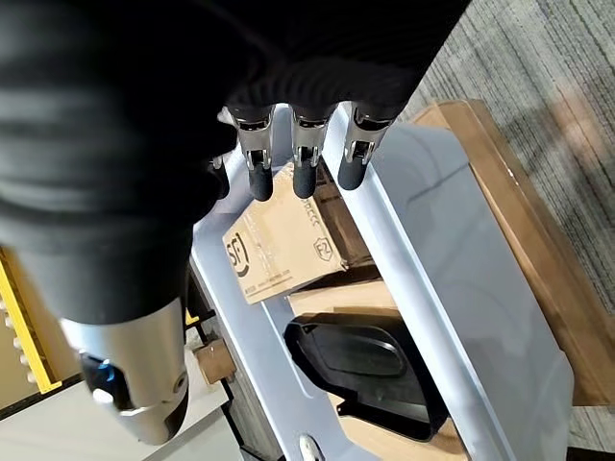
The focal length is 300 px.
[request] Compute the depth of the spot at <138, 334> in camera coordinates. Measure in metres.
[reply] 0.066 m
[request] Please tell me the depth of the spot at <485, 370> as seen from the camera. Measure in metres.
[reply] 0.267 m
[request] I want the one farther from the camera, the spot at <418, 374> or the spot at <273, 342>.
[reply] The spot at <273, 342>
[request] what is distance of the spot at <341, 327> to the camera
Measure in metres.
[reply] 0.366 m
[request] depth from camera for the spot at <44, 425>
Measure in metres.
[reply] 1.502 m
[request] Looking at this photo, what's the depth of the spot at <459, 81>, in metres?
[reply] 0.472 m
